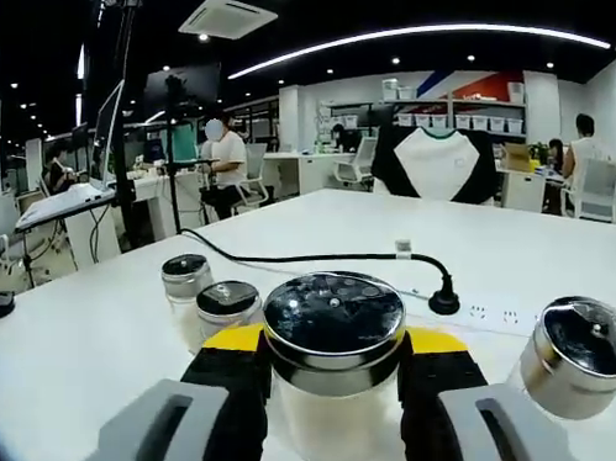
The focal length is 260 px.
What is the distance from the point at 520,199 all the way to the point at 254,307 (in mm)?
2510

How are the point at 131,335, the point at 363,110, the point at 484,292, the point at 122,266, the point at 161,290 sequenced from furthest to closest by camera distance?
1. the point at 363,110
2. the point at 122,266
3. the point at 161,290
4. the point at 484,292
5. the point at 131,335

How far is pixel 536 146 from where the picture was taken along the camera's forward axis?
179.9cm

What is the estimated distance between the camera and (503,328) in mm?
203

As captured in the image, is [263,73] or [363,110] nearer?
[363,110]

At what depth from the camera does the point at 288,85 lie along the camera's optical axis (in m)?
5.088

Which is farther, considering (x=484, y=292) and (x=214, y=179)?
(x=214, y=179)

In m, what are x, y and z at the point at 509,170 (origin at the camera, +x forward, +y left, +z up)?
(1.800, -1.815, 0.519)

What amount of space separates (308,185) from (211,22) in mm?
2438

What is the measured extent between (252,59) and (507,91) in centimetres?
471.0

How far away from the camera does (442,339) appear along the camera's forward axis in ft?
0.276

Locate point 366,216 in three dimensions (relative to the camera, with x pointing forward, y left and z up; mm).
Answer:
(635, -143, 35)

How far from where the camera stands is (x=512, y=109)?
302.1 cm

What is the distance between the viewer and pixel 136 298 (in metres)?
0.298

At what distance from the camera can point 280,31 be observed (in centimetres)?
312.8

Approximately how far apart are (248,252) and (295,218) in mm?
214

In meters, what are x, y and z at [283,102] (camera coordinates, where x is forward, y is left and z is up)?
(5.257, 0.599, 2.803)

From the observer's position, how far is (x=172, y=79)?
1399 mm

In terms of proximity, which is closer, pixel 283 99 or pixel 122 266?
pixel 122 266

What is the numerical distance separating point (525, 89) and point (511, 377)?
16.445ft

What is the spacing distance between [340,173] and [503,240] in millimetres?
2894

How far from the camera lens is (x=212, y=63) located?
4.972ft

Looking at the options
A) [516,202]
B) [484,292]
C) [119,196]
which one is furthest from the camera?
[516,202]
